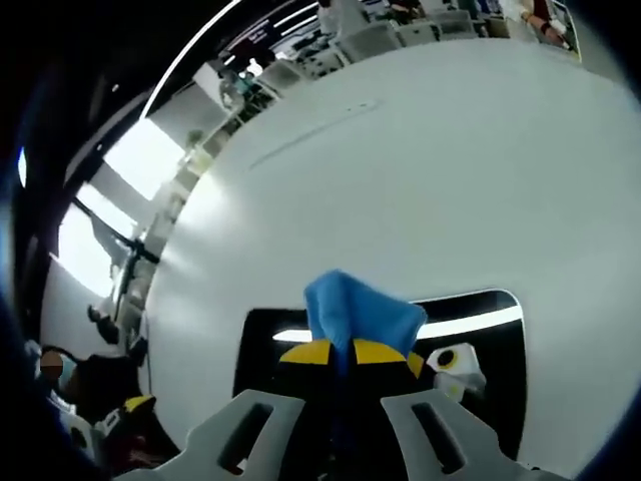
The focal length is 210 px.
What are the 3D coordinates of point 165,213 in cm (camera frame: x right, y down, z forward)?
(-353.7, -66.7, 342.7)

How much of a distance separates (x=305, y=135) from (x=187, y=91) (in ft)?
20.62

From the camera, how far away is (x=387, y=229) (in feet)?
0.56

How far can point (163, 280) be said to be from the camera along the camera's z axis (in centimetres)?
41.4

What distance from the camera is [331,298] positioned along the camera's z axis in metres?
0.12

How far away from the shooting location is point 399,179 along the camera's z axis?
0.19m

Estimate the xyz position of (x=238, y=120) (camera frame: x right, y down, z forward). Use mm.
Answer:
(-1629, -2167, 2954)

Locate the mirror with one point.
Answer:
(481, 351)

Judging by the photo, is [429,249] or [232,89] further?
[232,89]

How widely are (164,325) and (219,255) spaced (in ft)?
0.72

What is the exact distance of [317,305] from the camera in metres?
0.13

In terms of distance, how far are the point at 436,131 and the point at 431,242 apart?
5.82 inches

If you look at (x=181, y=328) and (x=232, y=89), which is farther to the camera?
(x=232, y=89)

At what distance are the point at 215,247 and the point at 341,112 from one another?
0.33 m

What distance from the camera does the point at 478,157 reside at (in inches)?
6.09

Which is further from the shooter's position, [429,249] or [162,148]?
[162,148]

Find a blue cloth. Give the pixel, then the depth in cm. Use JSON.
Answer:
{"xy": [353, 311], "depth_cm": 12.0}

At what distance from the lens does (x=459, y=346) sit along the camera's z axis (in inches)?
3.65

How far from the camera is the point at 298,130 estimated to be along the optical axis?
393mm
